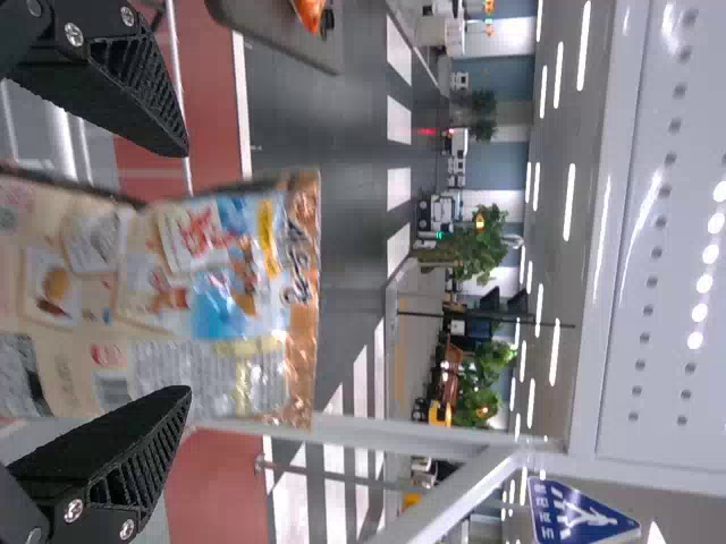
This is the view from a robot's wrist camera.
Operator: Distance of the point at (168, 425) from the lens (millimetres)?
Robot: That's 138 millimetres.
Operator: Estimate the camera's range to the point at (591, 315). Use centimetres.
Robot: The camera is 24.5 centimetres from the point at (591, 315).
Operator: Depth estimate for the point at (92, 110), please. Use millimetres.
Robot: Estimated at 138 millimetres.
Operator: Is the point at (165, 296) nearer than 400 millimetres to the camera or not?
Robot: Yes
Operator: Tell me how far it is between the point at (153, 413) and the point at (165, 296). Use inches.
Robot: Close to 4.3 inches.
